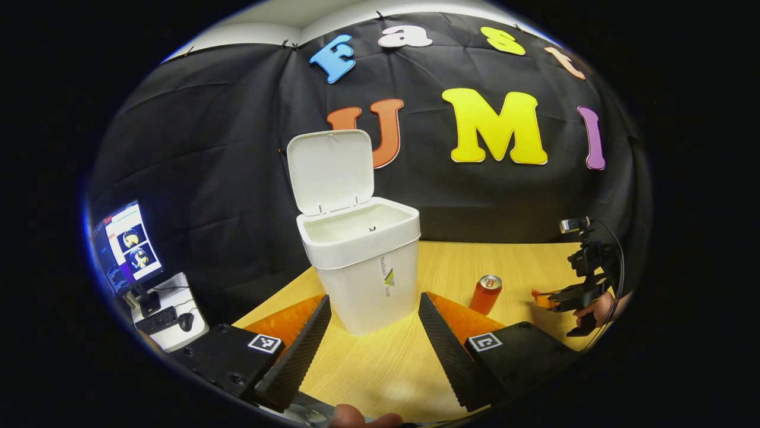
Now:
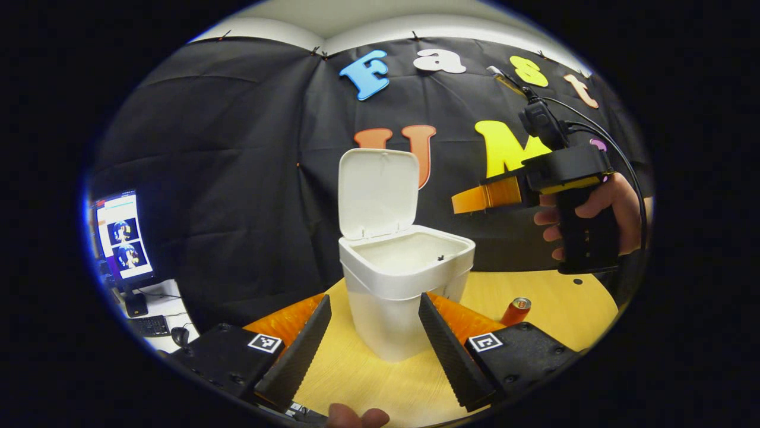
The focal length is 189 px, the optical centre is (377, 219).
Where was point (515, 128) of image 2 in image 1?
[487, 94]
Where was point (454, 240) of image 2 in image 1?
[401, 209]
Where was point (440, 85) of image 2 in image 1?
[406, 60]
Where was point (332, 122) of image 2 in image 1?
[305, 107]
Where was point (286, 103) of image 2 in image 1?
[261, 96]
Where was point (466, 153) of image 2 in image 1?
[436, 122]
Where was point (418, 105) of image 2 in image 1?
[385, 81]
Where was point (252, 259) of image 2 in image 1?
[248, 242]
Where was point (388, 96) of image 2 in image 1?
[356, 76]
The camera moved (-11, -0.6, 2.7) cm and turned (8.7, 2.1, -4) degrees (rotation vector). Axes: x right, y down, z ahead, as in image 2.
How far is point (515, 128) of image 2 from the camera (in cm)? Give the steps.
Same point in image 1: (487, 94)
Lens distortion: too large to triangulate
Depth ≈ 47.0 cm
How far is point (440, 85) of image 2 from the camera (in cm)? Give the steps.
Same point in image 1: (406, 60)
Lens distortion: too large to triangulate
Depth ≈ 53.2 cm
